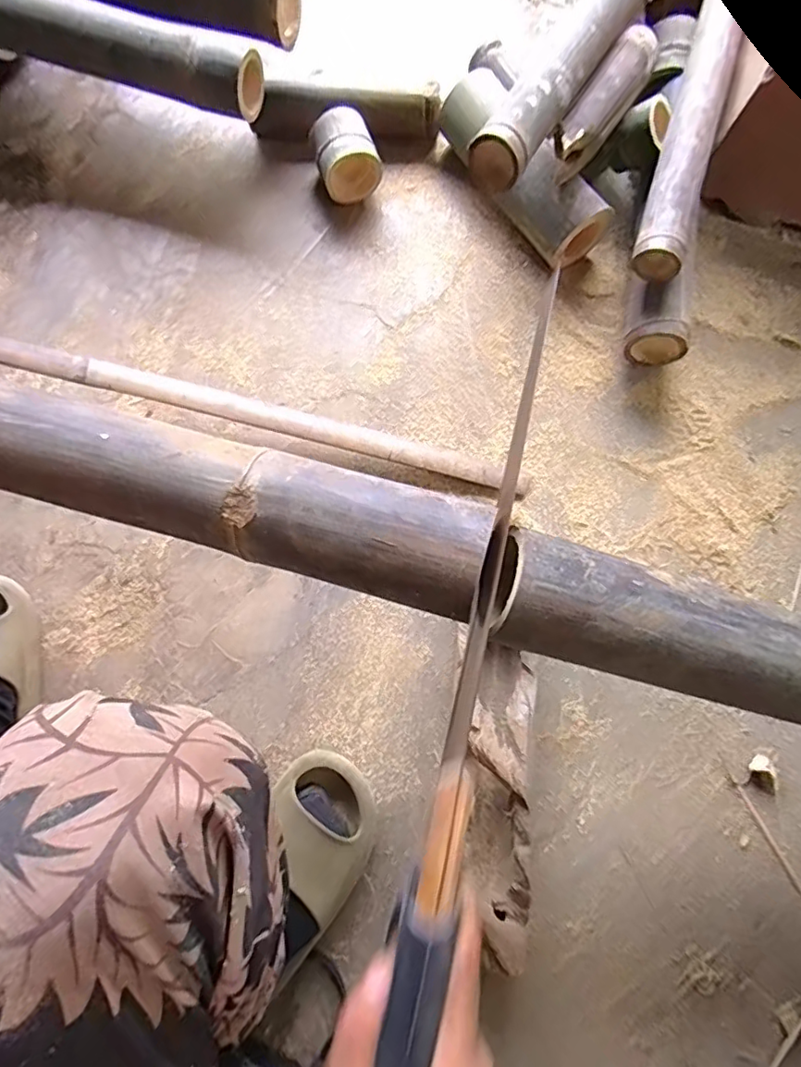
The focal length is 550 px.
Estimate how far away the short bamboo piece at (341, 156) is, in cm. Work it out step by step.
Endpoints: (327, 110), (364, 201)
True size ≈ 12.2 cm
Size in the image = √((364 - 327)² + (201 - 110)²) = 98 px
Depth = focal length · true size / size in the image = 550 · 12.2 / 98 = 68.5 cm
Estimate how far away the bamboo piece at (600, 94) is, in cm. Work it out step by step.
Endpoints: (656, 36), (556, 177)
True size ≈ 18.9 cm
Size in the image = √((656 - 556)² + (177 - 36)²) = 173 px
Depth = focal length · true size / size in the image = 550 · 18.9 / 173 = 60.1 cm
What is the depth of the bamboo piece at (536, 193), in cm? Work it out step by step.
Endpoints: (451, 90), (593, 250)
True size ≈ 25.8 cm
Size in the image = √((593 - 451)² + (250 - 90)²) = 214 px
Depth = focal length · true size / size in the image = 550 · 25.8 / 214 = 66.3 cm
